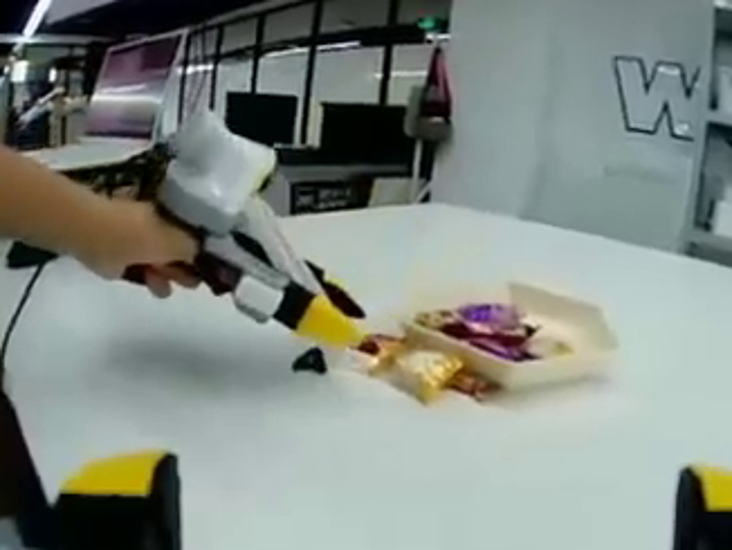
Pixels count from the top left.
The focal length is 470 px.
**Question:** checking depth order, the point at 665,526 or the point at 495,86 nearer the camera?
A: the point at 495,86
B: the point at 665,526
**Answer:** B

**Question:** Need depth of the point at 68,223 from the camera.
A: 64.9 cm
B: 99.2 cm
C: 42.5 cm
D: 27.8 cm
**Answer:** D

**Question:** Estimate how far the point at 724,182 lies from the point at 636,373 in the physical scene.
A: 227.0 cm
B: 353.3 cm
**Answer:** A

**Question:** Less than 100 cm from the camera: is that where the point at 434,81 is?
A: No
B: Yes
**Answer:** A

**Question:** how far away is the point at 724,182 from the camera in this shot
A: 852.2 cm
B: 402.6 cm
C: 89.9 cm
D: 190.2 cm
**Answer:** D

